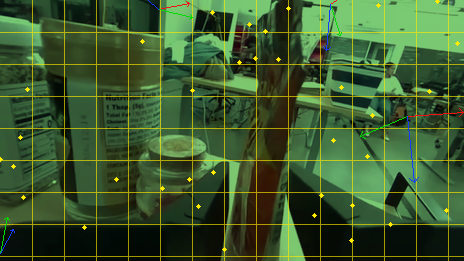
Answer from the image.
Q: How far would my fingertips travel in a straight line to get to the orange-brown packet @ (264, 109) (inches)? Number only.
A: 1.7
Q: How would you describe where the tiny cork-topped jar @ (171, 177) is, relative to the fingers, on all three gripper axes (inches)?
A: left: 1.6, then down: 0.1, then forward: 0.0
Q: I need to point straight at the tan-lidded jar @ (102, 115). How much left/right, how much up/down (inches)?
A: left: 2.9, then up: 0.9
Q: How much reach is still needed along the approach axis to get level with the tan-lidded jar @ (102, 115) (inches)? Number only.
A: 0.5
